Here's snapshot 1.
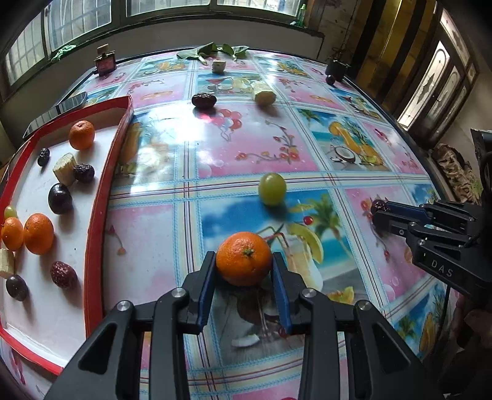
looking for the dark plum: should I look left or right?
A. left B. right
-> B. right
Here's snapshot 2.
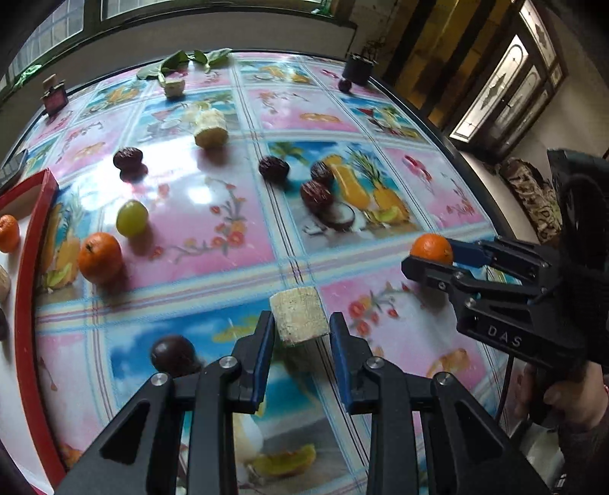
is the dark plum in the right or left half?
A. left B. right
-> A. left
